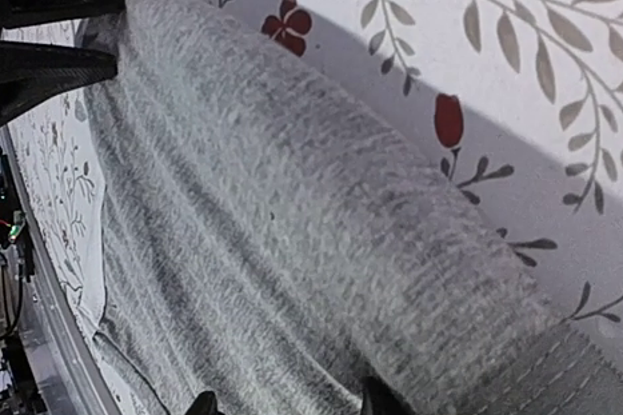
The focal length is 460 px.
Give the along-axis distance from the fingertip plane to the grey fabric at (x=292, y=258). Approx. 19 mm.
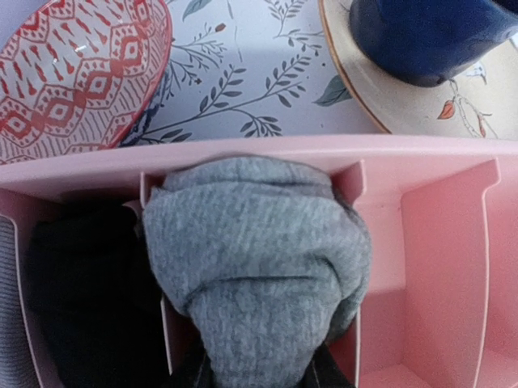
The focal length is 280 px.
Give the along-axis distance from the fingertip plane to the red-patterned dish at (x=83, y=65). Approx. 97 mm.
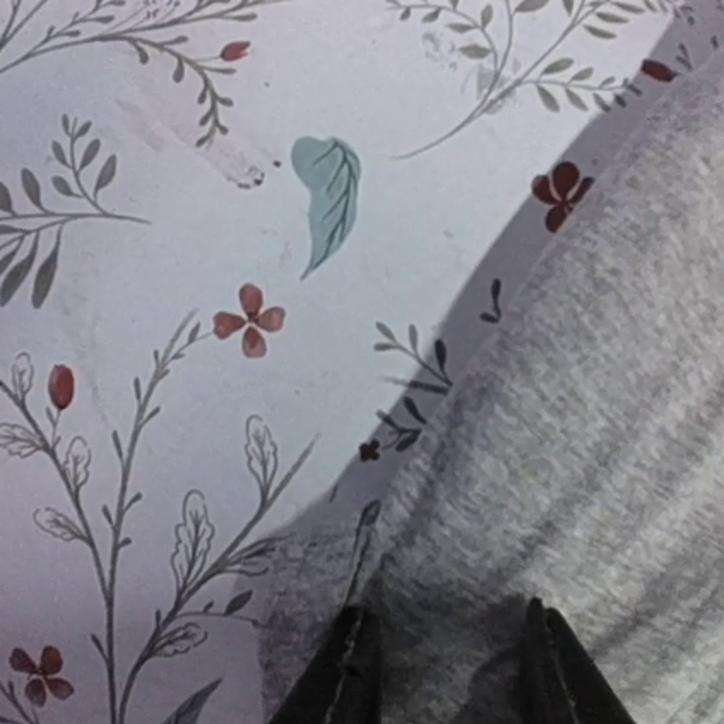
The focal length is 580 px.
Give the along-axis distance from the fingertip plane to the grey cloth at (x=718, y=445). Approx. 30 mm.
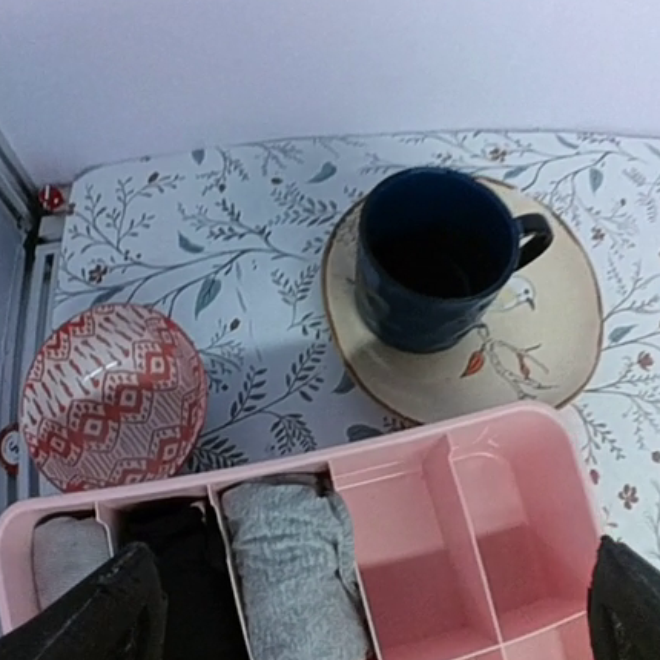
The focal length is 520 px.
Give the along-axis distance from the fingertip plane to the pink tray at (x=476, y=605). Approx. 97 mm.
